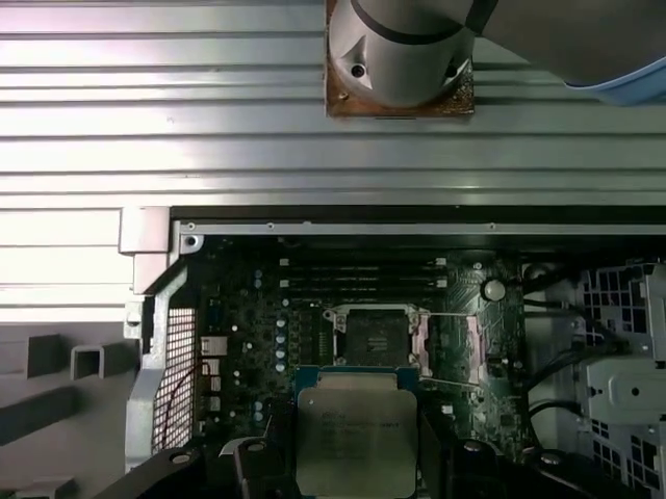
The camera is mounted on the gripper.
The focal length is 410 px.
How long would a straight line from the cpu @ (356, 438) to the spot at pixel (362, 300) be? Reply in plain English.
The distance is about 25.3 cm.
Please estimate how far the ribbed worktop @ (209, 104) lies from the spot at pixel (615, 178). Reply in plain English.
roughly 44.3 cm
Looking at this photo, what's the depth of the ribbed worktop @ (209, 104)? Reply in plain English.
Estimated at 44.6 cm.
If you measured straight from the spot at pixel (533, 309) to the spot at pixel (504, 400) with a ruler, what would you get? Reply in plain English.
approx 9.6 cm
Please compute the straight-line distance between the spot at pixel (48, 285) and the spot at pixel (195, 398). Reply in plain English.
Close to 21.1 cm.
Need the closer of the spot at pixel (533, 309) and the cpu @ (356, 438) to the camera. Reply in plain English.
Pretty sure it's the cpu @ (356, 438).
